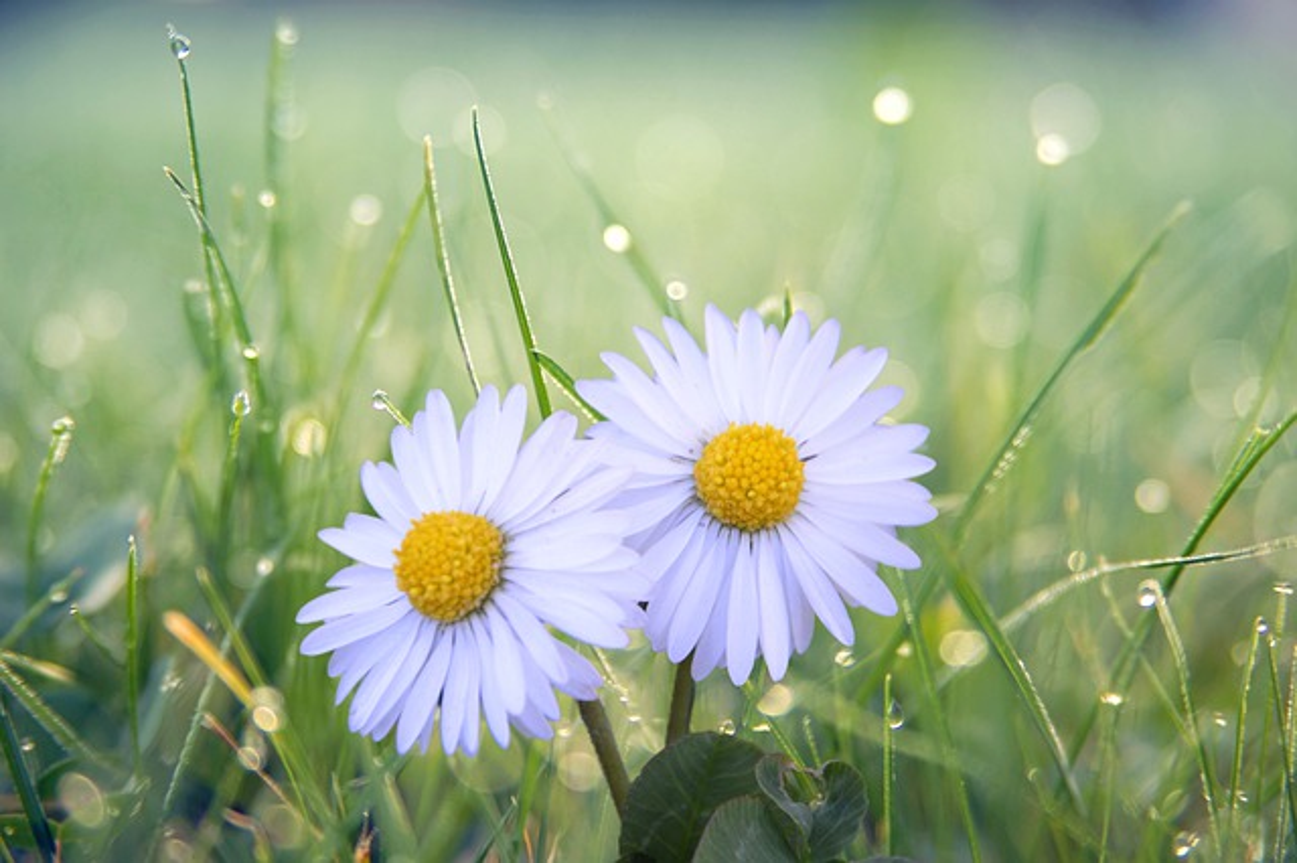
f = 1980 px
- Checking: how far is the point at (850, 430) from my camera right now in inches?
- 5.0 inches
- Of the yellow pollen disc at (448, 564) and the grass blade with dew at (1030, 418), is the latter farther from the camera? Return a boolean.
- true
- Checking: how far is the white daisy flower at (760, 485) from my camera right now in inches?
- 4.9 inches
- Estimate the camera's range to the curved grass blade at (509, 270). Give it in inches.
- 5.6 inches
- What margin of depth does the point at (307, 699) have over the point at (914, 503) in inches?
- 1.1 inches
